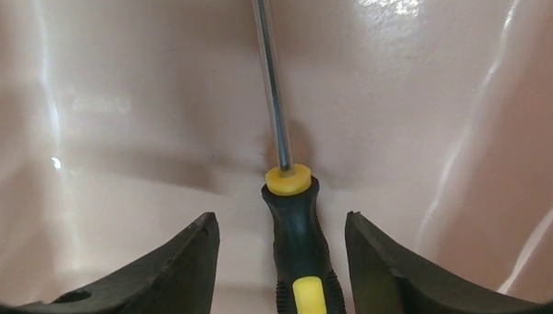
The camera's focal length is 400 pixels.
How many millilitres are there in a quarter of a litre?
There are 250 millilitres in a quarter of a litre.
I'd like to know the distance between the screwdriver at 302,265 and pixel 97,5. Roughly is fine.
11 cm.
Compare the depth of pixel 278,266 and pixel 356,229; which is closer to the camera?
Pixel 356,229.
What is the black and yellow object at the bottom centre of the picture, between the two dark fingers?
A screwdriver
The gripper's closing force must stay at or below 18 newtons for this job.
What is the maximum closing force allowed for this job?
The maximum closing force allowed is 18 newtons.
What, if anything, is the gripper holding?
The gripper is not holding anything.
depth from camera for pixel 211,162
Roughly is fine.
15 cm.
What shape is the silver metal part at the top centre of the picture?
A long, thin, straight rod
